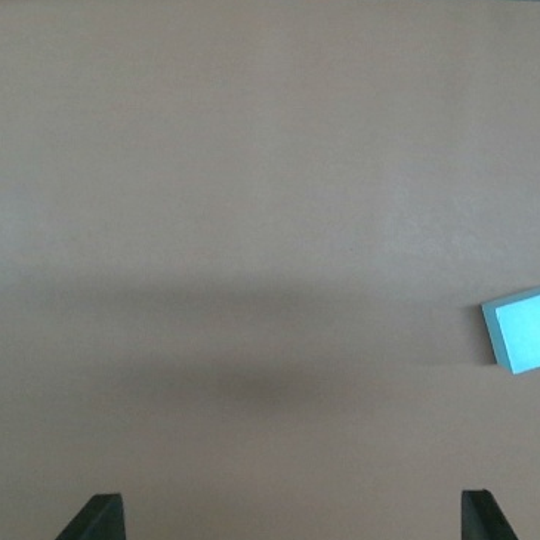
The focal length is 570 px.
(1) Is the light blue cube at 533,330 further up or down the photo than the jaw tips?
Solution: In the photo, the light blue cube at 533,330 appears further up.
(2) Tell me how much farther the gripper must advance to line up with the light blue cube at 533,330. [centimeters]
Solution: About 31.6 centimeters, forward only.
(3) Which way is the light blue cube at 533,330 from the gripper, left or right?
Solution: It's right for the light blue cube at 533,330.
